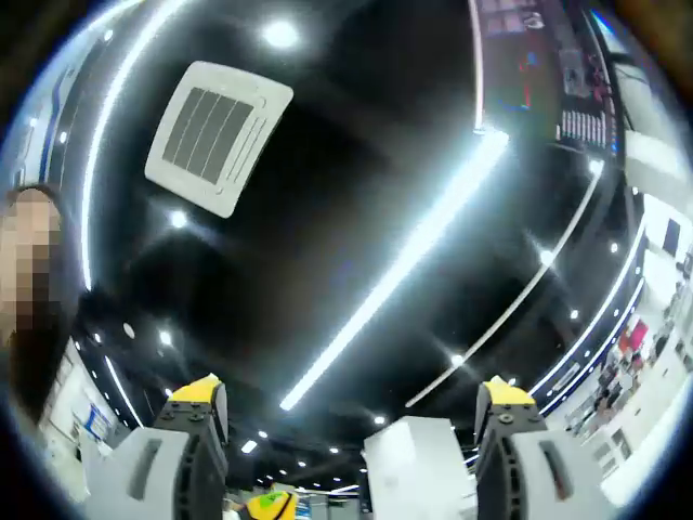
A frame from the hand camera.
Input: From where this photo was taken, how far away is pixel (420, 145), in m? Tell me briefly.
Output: Seen from the camera, pixel (420, 145) lies at a depth of 1.52m.
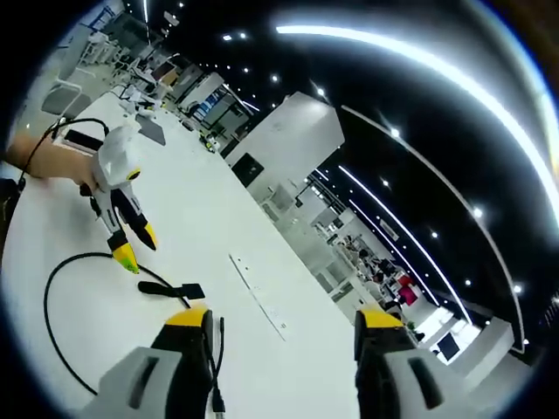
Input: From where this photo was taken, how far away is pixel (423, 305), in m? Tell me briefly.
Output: Seen from the camera, pixel (423, 305) lies at a depth of 4.25m.
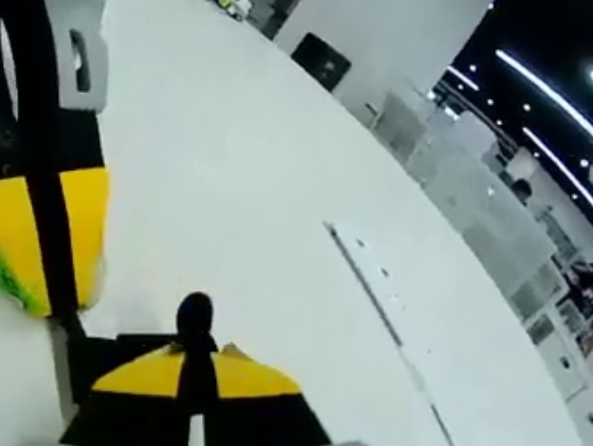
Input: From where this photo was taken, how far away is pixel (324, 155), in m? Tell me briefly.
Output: Seen from the camera, pixel (324, 155) lies at a depth of 0.50m.
